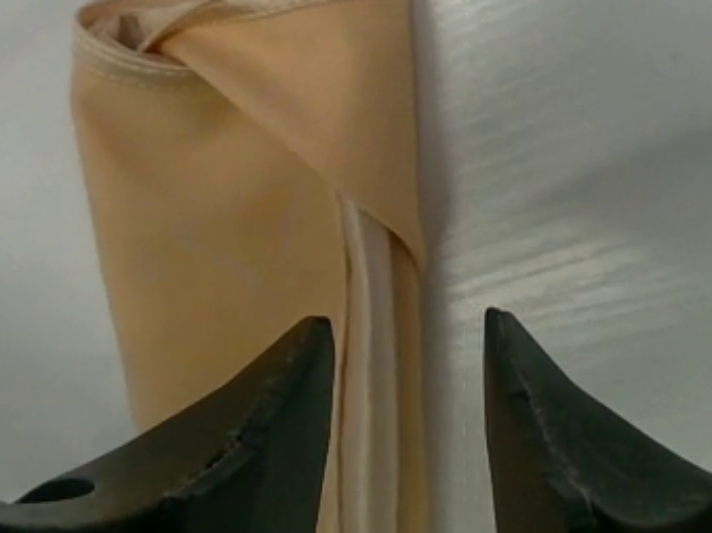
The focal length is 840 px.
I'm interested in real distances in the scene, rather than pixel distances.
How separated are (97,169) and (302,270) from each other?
0.055m

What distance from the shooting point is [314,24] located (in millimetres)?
174

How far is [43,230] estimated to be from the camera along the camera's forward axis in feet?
0.821

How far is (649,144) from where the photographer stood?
6.82 inches

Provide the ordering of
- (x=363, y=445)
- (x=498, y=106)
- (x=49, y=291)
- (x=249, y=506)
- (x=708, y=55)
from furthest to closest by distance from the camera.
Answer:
(x=49, y=291) → (x=363, y=445) → (x=498, y=106) → (x=708, y=55) → (x=249, y=506)

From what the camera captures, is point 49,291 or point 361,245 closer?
point 361,245

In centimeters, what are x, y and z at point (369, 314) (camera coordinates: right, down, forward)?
(0.3, 1.1, 19.5)

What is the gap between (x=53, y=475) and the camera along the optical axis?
0.289 meters

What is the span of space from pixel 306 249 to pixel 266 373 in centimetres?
9.1

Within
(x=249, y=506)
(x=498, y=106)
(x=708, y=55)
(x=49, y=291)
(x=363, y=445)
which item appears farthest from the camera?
(x=49, y=291)

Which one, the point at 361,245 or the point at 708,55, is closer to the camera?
the point at 708,55

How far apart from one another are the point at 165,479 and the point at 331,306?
0.128 metres

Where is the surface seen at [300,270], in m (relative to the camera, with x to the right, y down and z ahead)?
(-0.013, 0.001, 0.207)

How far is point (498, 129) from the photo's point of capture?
0.185 meters

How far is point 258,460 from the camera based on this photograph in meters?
0.088

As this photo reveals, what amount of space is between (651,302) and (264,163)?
0.095 metres

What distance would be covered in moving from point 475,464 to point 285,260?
0.243 ft

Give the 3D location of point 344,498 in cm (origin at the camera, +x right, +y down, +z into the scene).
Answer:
(-0.3, 5.8, 21.4)

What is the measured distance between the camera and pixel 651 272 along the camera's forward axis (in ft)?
0.602

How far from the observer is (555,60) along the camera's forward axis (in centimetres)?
17.5

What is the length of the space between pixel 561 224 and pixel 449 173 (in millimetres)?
29

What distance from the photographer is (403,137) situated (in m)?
0.182
